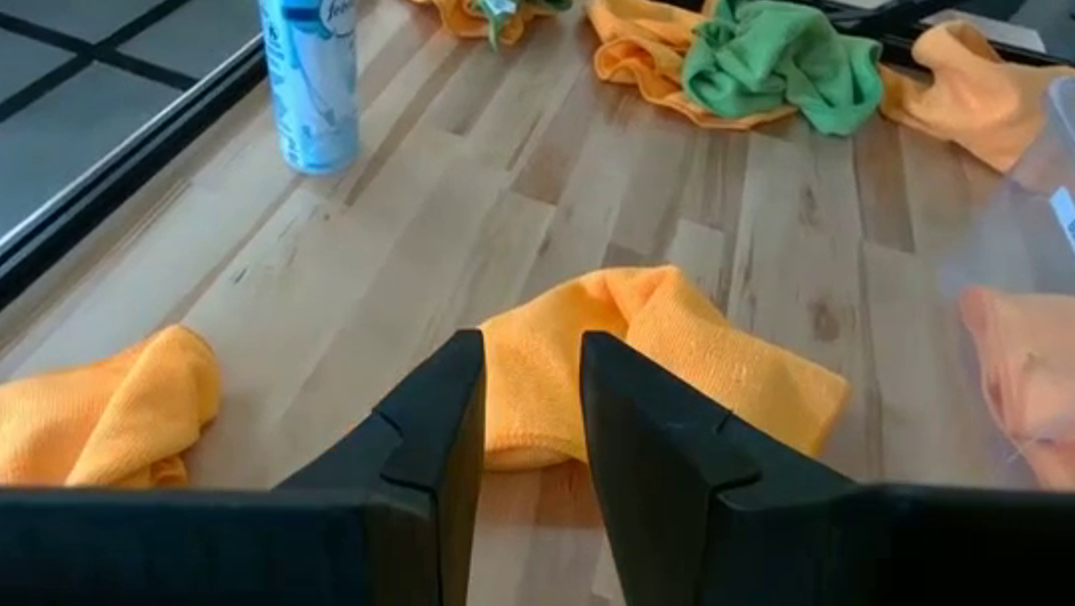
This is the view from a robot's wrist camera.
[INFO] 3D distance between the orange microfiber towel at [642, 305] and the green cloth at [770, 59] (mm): 296
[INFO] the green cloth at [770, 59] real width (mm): 84
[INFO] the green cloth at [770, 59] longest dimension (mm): 172
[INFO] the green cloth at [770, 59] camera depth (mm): 538
